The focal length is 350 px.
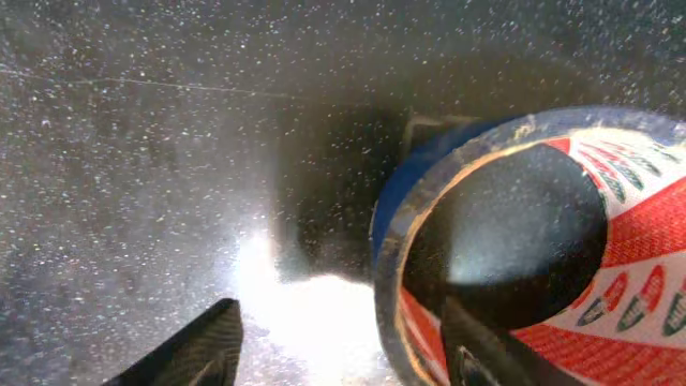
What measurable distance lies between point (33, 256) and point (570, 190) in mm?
224

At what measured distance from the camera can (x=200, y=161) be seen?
0.141m

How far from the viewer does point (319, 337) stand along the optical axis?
0.148 metres

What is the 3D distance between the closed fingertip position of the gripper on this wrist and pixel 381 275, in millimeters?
19

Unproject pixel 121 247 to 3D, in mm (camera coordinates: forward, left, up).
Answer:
(149, 94, -22)

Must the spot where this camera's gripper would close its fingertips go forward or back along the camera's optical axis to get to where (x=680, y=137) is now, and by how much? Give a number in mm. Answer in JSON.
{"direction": "back", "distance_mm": 20}

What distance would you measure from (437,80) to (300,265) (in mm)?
89

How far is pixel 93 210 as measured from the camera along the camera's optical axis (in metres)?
0.148

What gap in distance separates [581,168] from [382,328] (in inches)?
3.81

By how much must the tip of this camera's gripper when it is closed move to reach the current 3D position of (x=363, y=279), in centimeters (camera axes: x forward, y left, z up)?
(4.3, -0.9, -0.3)

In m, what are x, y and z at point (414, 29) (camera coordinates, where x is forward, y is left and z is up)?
(0.127, -0.027, 0.061)

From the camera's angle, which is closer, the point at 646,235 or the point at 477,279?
the point at 646,235

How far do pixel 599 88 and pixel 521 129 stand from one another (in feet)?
0.238

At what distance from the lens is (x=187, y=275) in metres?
0.149

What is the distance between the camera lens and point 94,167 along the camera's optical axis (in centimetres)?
14.5

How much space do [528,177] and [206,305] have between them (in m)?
0.140

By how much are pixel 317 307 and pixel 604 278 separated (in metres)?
0.108

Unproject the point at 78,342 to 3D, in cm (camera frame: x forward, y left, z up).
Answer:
(15.7, 11.8, -6.6)

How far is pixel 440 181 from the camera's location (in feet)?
0.269

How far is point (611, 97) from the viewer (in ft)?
0.410

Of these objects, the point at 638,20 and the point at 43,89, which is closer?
the point at 638,20

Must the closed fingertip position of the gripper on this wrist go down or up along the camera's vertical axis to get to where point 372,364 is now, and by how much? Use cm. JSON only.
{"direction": "down", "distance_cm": 4.0}

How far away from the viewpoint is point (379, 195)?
0.136 metres

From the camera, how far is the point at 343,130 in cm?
13.5

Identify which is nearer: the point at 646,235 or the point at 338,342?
the point at 646,235
